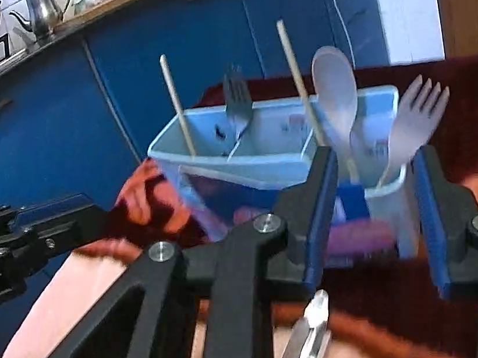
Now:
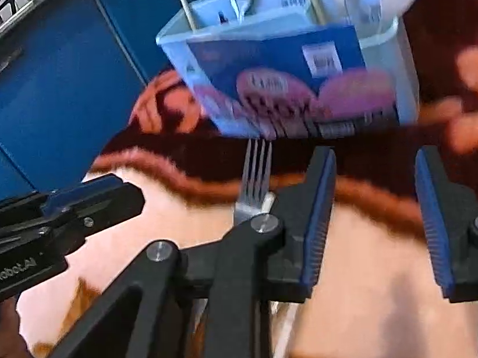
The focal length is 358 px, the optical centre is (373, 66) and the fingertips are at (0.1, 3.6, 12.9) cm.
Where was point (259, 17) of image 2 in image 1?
[260, 159]
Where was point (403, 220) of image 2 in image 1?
out of view
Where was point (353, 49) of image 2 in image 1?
[359, 205]
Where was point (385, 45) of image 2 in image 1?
[391, 195]
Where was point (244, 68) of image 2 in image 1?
[242, 206]
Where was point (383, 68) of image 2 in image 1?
[387, 216]
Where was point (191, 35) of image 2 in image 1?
[187, 160]
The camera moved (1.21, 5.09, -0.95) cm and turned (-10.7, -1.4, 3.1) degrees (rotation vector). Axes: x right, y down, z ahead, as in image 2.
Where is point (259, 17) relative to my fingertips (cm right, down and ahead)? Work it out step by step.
In image 1: (260, 159)
Lens distortion: too large to triangulate
Depth by eye ≈ 21.7 cm
Right of the camera ≈ -7.2 cm
Down from the camera ≈ -3.1 cm
Offset = (right, down, depth) - fingertips = (-7.2, -3.1, 21.7) - (0.1, 3.6, 12.9) = (-7.3, -6.7, 8.8) cm
If I closed now, would that point be between the fingertips? no
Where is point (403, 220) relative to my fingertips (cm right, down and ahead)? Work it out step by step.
In image 1: out of view, so can't triangulate
Depth by eye ≈ 19.6 cm
Right of the camera ≈ 1.8 cm
Down from the camera ≈ 9.0 cm
Offset = (right, down, depth) - fingertips = (1.8, 9.0, 19.6) - (0.1, 3.6, 12.9) = (1.7, 5.4, 6.7) cm
If I closed now, would that point be between the fingertips? no
